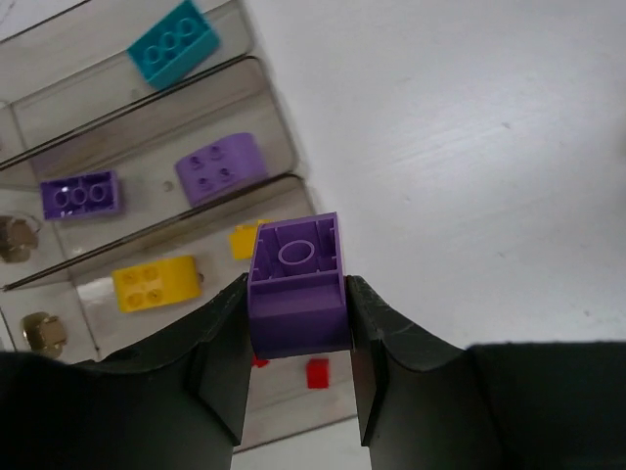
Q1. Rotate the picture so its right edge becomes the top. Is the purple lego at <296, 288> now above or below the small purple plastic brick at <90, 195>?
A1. above

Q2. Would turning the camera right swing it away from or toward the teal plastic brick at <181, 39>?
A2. away from

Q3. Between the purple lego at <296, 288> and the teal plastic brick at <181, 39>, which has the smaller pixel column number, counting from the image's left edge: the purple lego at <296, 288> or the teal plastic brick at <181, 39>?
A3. the teal plastic brick

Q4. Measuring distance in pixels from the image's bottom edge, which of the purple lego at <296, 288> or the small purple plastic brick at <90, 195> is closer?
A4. the purple lego

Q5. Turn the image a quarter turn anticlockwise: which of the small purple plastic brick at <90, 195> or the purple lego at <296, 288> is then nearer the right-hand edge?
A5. the purple lego

